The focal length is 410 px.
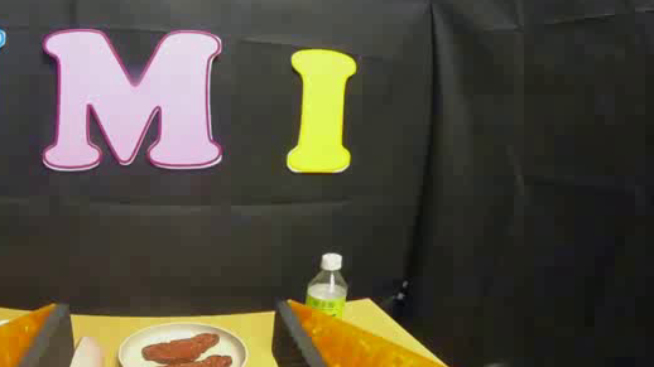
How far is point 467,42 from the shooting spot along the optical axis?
0.99 metres

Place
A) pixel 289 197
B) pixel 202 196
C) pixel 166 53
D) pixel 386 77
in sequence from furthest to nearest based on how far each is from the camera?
pixel 386 77 > pixel 289 197 > pixel 202 196 > pixel 166 53

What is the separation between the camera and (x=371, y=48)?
3.072ft

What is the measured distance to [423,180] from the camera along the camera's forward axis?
3.572 feet

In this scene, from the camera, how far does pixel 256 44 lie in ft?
2.60

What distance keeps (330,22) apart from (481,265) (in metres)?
0.76

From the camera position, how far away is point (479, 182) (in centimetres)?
100.3

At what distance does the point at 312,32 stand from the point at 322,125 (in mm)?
235

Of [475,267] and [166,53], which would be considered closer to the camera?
[166,53]

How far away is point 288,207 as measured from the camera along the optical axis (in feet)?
2.91

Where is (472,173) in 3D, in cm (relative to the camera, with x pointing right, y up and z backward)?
(37.8, 1.9, -101.5)

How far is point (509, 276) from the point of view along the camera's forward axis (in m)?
0.94

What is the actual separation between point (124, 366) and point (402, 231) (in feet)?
2.50

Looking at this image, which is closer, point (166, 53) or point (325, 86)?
point (166, 53)

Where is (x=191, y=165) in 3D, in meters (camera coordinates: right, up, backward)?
(-0.260, 0.038, -0.765)

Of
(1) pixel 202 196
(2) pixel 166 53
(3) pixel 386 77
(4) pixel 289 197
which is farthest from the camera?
(3) pixel 386 77

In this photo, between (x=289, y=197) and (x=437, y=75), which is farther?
(x=437, y=75)

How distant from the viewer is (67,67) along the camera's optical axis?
615mm

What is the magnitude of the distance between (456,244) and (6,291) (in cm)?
105.3

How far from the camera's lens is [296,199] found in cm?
89.2

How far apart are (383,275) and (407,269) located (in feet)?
0.30

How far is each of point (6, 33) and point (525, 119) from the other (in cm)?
113.5

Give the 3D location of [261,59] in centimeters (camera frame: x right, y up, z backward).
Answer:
(-12.3, 28.8, -80.2)
